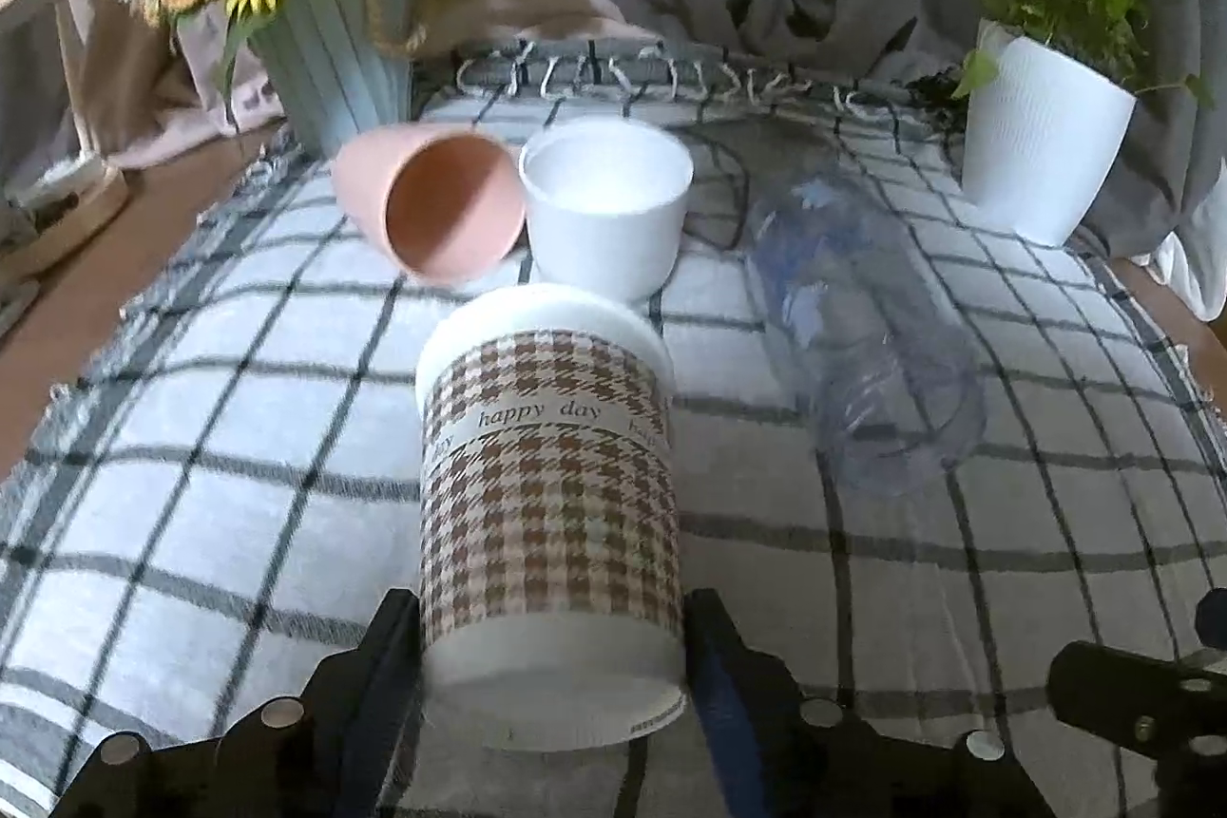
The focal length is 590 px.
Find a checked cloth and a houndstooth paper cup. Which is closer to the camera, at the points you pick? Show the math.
Checked cloth: pixel (205, 518), depth ~ 18.3 cm
Houndstooth paper cup: pixel (548, 518), depth ~ 10.1 cm
Depths: 10.1 < 18.3
Closer: houndstooth paper cup
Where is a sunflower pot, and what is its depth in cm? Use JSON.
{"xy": [332, 54], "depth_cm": 32.0}
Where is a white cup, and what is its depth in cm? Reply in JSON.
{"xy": [606, 182], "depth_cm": 21.8}
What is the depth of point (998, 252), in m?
0.289
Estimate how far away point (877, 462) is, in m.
0.175
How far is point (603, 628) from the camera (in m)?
0.092
